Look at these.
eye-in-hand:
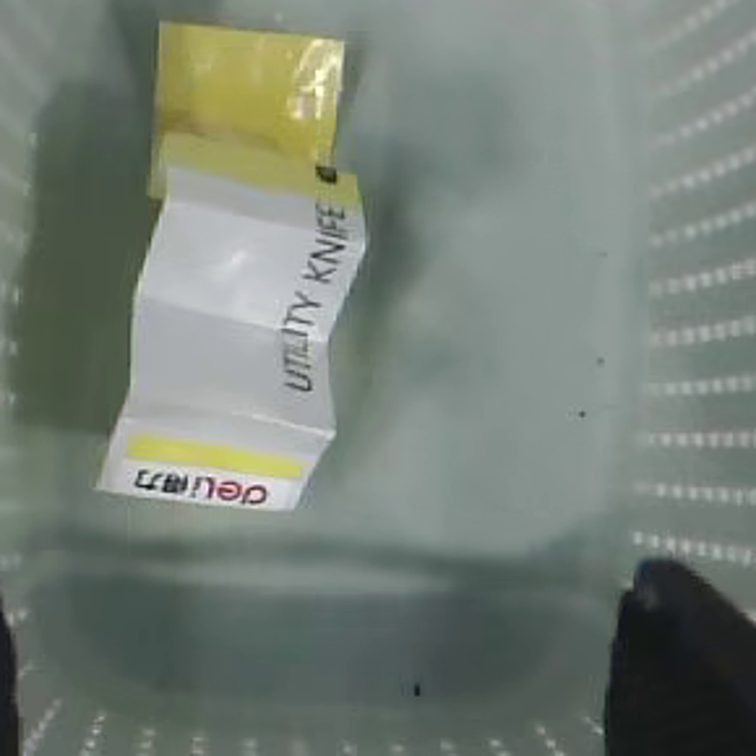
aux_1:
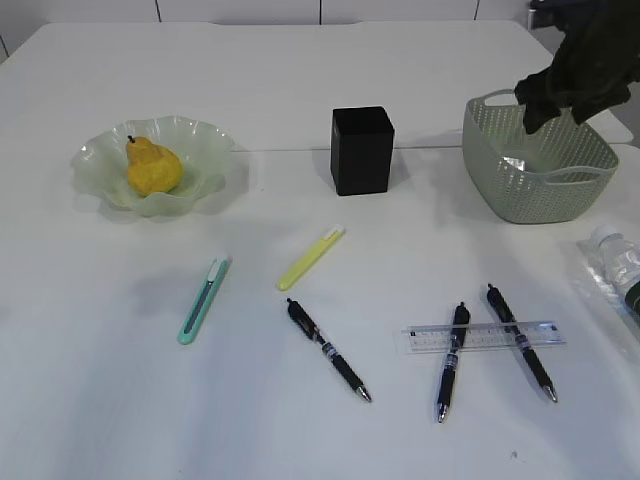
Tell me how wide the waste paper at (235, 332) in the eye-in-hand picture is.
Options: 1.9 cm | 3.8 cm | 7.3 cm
3.8 cm
